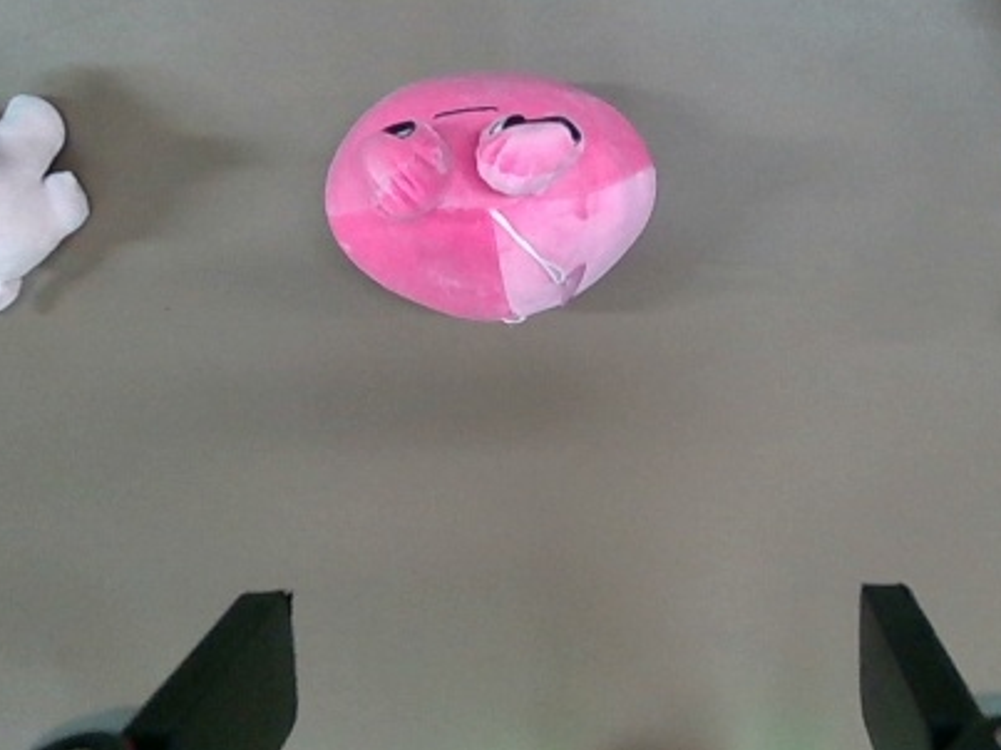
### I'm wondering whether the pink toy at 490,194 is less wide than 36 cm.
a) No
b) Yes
b)

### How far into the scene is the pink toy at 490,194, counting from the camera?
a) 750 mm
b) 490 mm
b)

